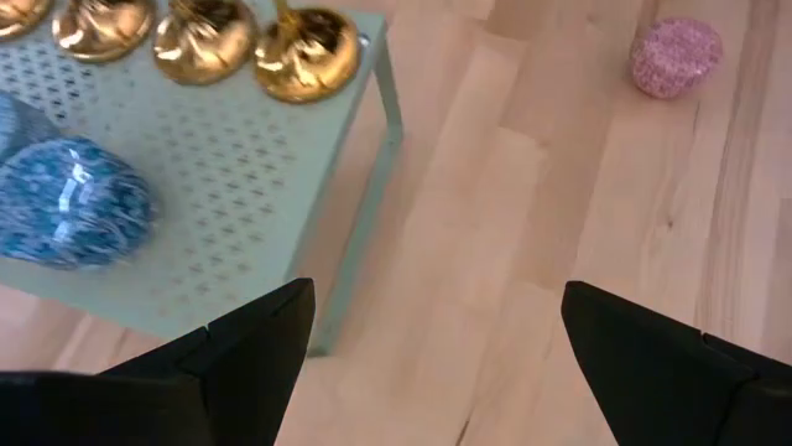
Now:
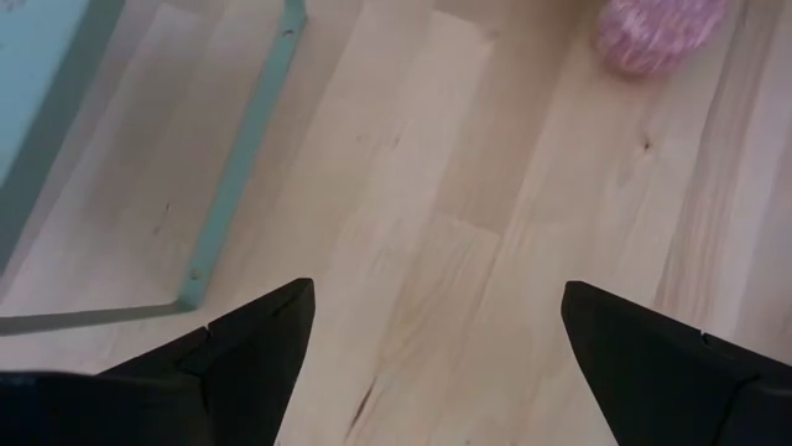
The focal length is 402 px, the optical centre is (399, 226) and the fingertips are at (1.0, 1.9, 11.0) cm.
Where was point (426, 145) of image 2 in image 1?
[500, 229]
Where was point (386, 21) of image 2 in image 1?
[463, 135]
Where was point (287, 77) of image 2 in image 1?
[391, 177]
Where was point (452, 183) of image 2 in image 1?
[522, 257]
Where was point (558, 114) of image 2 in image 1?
[599, 202]
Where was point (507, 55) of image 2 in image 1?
[556, 159]
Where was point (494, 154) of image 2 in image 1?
[553, 233]
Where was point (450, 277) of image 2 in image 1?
[526, 329]
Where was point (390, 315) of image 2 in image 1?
[480, 361]
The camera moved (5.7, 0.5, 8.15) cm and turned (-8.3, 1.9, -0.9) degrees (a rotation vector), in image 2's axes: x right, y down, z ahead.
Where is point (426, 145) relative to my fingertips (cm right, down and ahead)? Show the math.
Same point in image 1: (500, 229)
Lens distortion: small
Without the rotation = (500, 229) rotated by (8.3, -1.9, 0.9) degrees = (487, 172)
Disparity in x = 487 − 426 = 61 px
Pixels from centre = 487 − 399 = 88 px
Depth = (focal length × move right − pixels from centre × move ahead) / disparity = (402 × 5.7 − 88 × 8.15) / 61 = (2291.4 − 717.2) / 61 = 1574.2 / 61 = 25.8 cm
Right of the camera = (x − centre x) × depth / focal length = (426 − 399) × 25.8 / 402 = 1.7 cm
Down from the camera = (y − centre y) × depth / focal length = (145 − 226) × 25.8 / 402 = -5.2 cm
From the fingertips = (right, down, depth) − fingertips = (1.7, -5.2, 25.8) − (1.0, 1.9, 11.0) = (0.7, -7.1, 14.8) cm
Between the fingers? no
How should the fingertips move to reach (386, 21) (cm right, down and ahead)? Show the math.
Same point in image 1: (463, 135)
Lens distortion: small
Without the rotation = (463, 135) rotated by (8.3, -1.9, 0.9) degrees = (454, 73)
Disparity in x = 454 − 386 = 68 px
Pixels from centre = 454 − 399 = 55 px
Depth = (focal length × move right − pixels from centre × move ahead) / disparity = (402 × 5.7 − 55 × 8.15) / 68 = (2291.4 − 448.25) / 68 = 1843.15 / 68 = 27.1 cm
Right of the camera = (x − centre x) × depth / focal length = (386 − 399) × 27.1 / 402 = -0.9 cm
Down from the camera = (y − centre y) × depth / focal length = (21 − 226) × 27.1 / 402 = -13.8 cm
From the fingertips = (right, down, depth) − fingertips = (-0.9, -13.8, 27.1) − (1.0, 1.9, 11.0) = (-1.9, -15.7, 16.1) cm
Between the fingers? no
